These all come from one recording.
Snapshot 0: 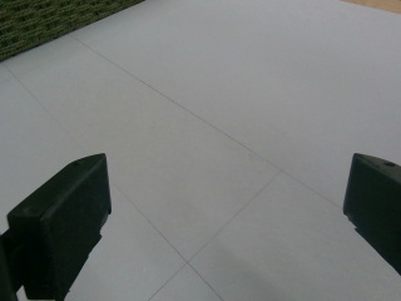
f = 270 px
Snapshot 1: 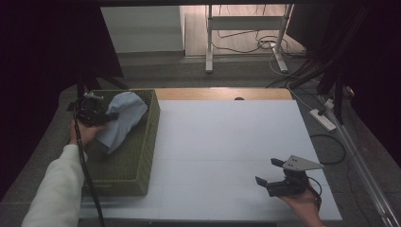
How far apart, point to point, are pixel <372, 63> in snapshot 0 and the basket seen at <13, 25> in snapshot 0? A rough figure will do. 41 centimeters
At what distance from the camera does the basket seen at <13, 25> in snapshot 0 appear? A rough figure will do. 33 centimeters
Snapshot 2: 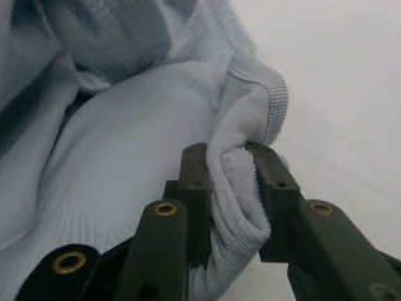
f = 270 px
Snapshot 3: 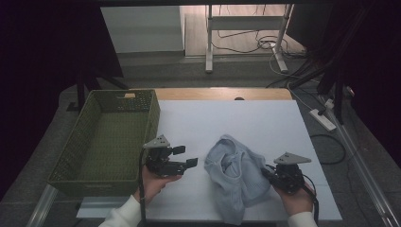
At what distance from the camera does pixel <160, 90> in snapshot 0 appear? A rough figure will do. 28 centimeters
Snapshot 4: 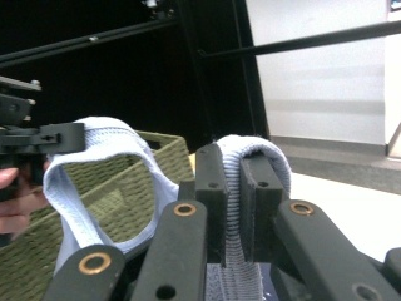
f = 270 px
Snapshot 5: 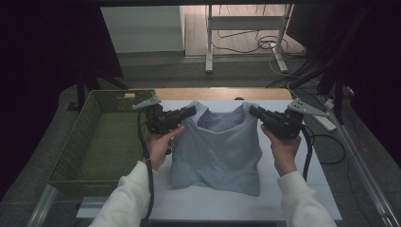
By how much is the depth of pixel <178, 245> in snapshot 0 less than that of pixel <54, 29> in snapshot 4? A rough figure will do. 95 centimeters
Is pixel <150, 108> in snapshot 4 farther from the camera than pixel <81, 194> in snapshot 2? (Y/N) Y
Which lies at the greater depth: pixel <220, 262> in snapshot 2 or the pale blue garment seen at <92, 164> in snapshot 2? The pale blue garment seen at <92, 164> in snapshot 2
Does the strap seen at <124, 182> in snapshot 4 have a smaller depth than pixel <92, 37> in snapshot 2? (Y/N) N
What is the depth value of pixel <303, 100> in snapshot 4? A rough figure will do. 175 centimeters
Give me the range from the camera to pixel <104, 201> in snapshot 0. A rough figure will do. 9 centimeters
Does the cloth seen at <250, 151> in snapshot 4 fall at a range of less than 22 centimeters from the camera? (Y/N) Y
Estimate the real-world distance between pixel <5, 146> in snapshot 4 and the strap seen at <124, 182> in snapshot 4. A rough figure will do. 23 centimeters
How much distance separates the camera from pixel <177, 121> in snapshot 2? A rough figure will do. 15 centimeters
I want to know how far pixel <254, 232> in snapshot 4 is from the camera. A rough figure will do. 8 centimeters
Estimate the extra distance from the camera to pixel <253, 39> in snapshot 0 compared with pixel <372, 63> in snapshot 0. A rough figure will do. 5 centimeters
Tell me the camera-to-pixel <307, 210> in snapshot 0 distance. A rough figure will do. 18 centimeters
